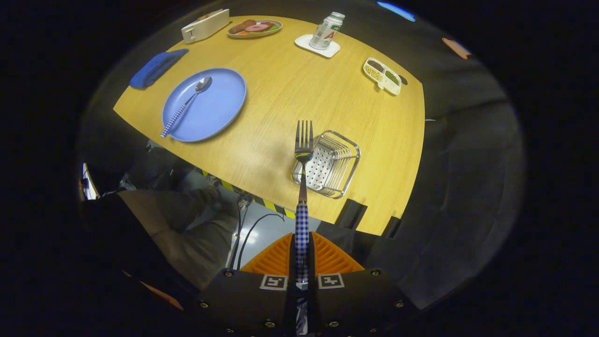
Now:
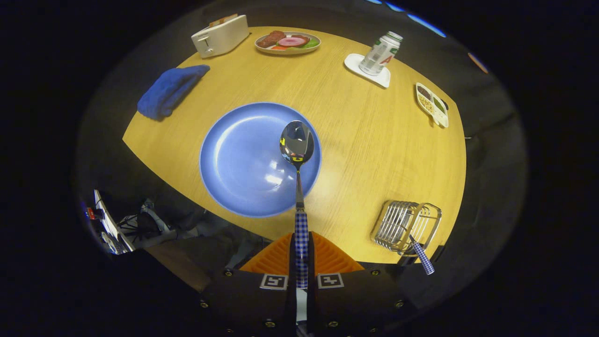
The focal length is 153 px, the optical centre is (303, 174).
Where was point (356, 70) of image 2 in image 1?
[305, 46]
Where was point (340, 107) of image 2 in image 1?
[276, 71]
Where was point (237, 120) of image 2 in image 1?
[194, 83]
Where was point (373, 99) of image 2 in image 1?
[311, 65]
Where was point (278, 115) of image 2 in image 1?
[222, 78]
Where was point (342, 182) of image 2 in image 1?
[264, 125]
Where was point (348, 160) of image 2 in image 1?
[272, 108]
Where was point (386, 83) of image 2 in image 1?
[331, 54]
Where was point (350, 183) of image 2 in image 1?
[271, 127]
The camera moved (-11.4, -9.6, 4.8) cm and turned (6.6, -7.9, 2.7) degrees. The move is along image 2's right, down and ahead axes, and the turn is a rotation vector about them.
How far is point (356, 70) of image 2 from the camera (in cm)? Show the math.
Same point in image 1: (305, 46)
Lens distortion: too large to triangulate
Depth: about 29.8 cm
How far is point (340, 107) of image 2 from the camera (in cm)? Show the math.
Same point in image 1: (276, 71)
Lens distortion: too large to triangulate
Depth: about 28.5 cm
